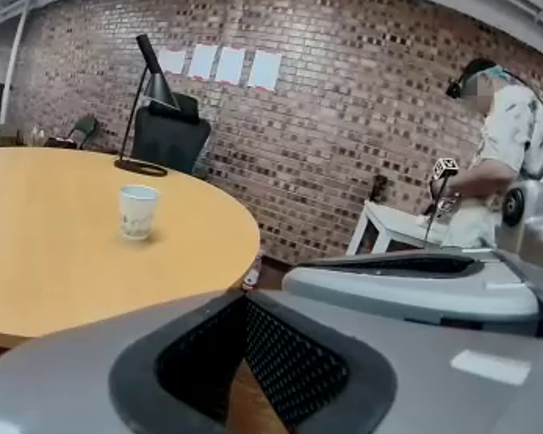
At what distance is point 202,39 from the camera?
5.251 ft

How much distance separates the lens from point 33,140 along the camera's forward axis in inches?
85.60

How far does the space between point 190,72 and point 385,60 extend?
157.9cm

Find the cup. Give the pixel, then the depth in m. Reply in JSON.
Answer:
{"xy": [136, 212], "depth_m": 0.380}

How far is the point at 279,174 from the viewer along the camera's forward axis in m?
1.77

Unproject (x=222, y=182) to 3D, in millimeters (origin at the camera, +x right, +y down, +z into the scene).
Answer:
(-392, -276, 1870)

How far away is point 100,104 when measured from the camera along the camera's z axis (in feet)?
6.35

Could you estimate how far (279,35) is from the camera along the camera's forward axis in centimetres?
149.7

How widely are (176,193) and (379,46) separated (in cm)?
176.2

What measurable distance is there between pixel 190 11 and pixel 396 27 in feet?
5.78

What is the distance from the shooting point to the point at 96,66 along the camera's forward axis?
1.84m

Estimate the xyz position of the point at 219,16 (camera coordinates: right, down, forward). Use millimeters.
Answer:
(-400, -1679, 1522)

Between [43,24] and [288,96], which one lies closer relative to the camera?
[288,96]

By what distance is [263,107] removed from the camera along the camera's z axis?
5.458 feet

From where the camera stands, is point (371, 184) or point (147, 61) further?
point (371, 184)

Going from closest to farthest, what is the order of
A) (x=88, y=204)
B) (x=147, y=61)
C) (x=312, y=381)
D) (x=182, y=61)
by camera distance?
(x=312, y=381)
(x=88, y=204)
(x=147, y=61)
(x=182, y=61)

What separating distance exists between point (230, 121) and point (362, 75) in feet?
3.48

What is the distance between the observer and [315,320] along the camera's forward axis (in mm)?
92
